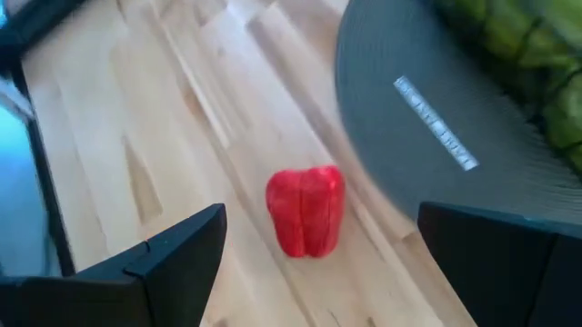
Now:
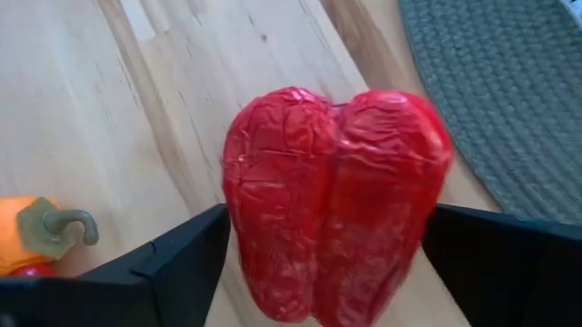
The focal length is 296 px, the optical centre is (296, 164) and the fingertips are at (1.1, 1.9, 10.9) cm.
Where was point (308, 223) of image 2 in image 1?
[296, 216]
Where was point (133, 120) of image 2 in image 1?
[224, 184]
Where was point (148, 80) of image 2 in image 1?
[230, 165]
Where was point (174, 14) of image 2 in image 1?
[239, 131]
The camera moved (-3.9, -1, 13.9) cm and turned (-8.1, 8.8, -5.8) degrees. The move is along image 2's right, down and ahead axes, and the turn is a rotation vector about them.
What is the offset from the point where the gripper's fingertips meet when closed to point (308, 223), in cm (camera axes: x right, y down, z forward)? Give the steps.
Match in image 1: (296, 216)
Lens distortion: small
Corrected for the turn = (296, 216) rotated by (8.1, -8.8, 5.8) degrees = (247, 171)
Parallax in x = 247 - 308 = -61 px
Pixels from centre = 247 - 296 = -49 px
Depth = (focal length * move right - pixels from centre * move ahead) / parallax = (296 * (-3.9) - (-49) * 13.9) / (-61) = (-1154.4 - (-681.1)) / (-61) = -473.3 / (-61) = 7.8 cm
Right of the camera = (x - centre x) * depth / focal length = (308 - 296) * 7.8 / 296 = 0.3 cm
Down from the camera = (y - centre y) * depth / focal length = (223 - 164) * 7.8 / 296 = 1.6 cm
Offset = (right, down, depth) - fingertips = (0.3, 1.6, 7.8) - (1.1, 1.9, 10.9) = (-0.8, -0.3, -3.1) cm
Would the fingertips close on that exact spot? maybe
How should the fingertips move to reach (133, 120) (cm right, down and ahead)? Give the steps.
Match in image 1: (224, 184)
Lens distortion: small
Corrected for the turn = (224, 184) rotated by (8.1, -8.8, 5.8) degrees = (174, 132)
Parallax in x = 174 - 133 = 41 px
Pixels from centre = 174 - 296 = -122 px
Depth = (focal length * move right - pixels from centre * move ahead) / parallax = (296 * (-3.9) - (-122) * 13.9) / 41 = (-1154.4 - (-1695.8)) / 41 = 541.4 / 41 = 13.2 cm
Right of the camera = (x - centre x) * depth / focal length = (133 - 296) * 13.2 / 296 = -7.3 cm
Down from the camera = (y - centre y) * depth / focal length = (120 - 164) * 13.2 / 296 = -2.0 cm
Offset = (right, down, depth) - fingertips = (-7.3, -2.0, 13.2) - (1.1, 1.9, 10.9) = (-8.4, -3.9, 2.3) cm
Would the fingertips close on that exact spot? no
